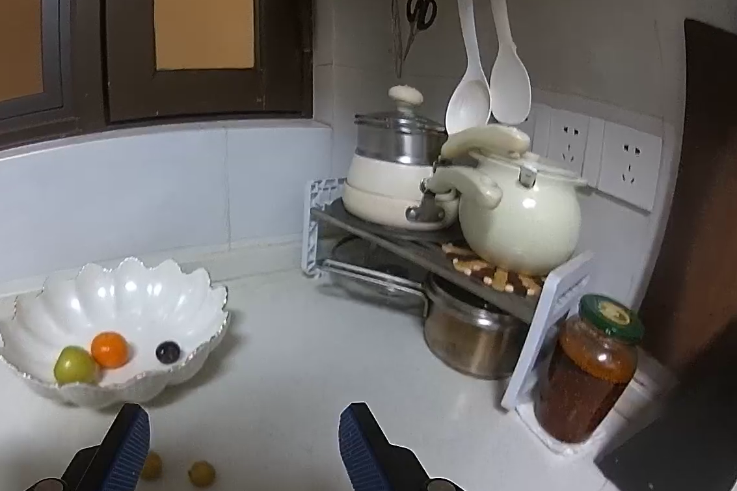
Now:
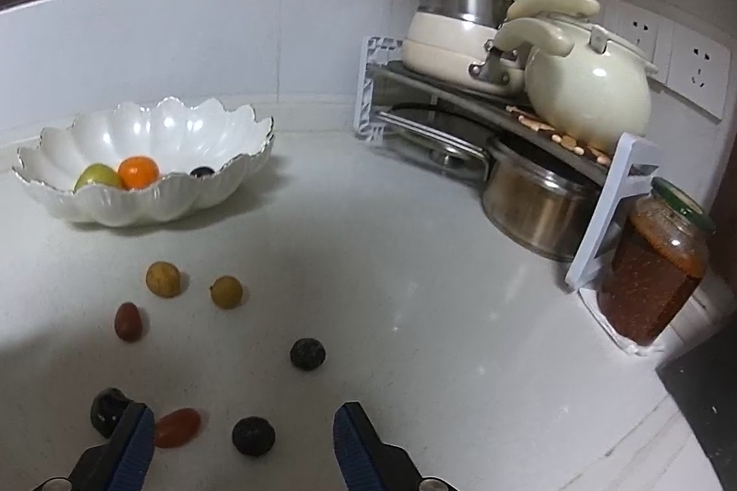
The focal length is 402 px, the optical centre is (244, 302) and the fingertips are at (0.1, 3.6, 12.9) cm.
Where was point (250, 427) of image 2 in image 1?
out of view
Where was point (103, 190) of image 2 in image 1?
[86, 389]
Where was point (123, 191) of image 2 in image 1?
[102, 385]
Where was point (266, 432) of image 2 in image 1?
out of view
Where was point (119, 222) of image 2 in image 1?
[98, 405]
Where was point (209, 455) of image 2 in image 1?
out of view
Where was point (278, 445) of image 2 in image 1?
out of view
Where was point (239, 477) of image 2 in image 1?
out of view
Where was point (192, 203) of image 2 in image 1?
[163, 388]
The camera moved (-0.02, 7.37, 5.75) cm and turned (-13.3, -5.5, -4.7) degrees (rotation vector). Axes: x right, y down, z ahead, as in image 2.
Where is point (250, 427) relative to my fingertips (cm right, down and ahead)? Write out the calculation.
Same point in image 1: out of view, so can't triangulate
Depth ≈ 20.0 cm
Right of the camera ≈ 0.3 cm
Down from the camera ≈ 6.5 cm
From the fingertips = (right, down, depth) − fingertips = (0.3, 6.5, 20.0) − (0.1, 3.6, 12.9) = (0.2, 2.9, 7.1) cm
Is that point where the fingertips would close? no
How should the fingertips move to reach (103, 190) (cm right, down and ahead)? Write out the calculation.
Same point in image 1: (86, 389)
Lens distortion: too large to triangulate
Depth ≈ 29.0 cm
Right of the camera ≈ -10.9 cm
Down from the camera ≈ -8.7 cm
From the fingertips = (right, down, depth) − fingertips = (-10.9, -8.7, 29.0) − (0.1, 3.6, 12.9) = (-11.0, -12.3, 16.1) cm
Is that point where the fingertips would close? no
